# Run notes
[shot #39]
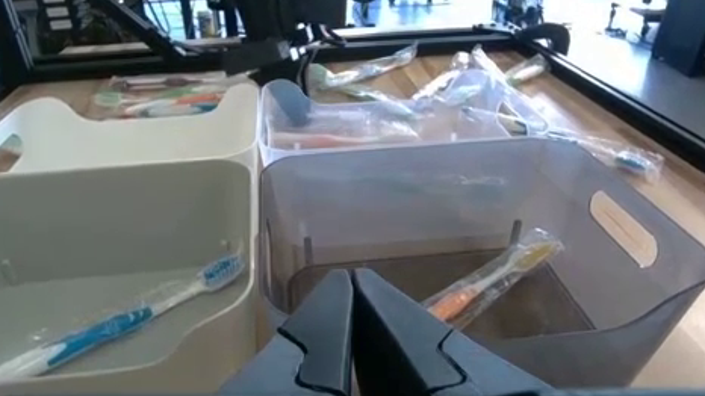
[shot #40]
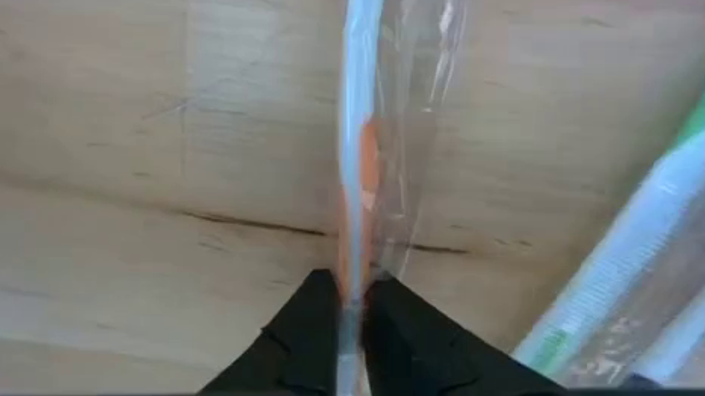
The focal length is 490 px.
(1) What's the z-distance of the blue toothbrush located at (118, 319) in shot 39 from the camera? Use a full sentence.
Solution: As far as I can tell, the blue toothbrush located at (118, 319) in shot 39 is 11.1 inches from the camera.
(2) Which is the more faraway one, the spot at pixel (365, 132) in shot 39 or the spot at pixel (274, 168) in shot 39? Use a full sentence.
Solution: Depth comparison of the spot at pixel (365, 132) in shot 39 and the spot at pixel (274, 168) in shot 39: the farther is the spot at pixel (365, 132) in shot 39.
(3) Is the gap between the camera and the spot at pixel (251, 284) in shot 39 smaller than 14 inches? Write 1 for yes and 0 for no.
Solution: 1
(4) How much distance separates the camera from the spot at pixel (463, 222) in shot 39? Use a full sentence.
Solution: The spot at pixel (463, 222) in shot 39 has a depth from the camera of 13.6 inches.
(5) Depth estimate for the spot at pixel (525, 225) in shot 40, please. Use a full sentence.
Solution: The spot at pixel (525, 225) in shot 40 has a depth from the camera of 4.2 inches.
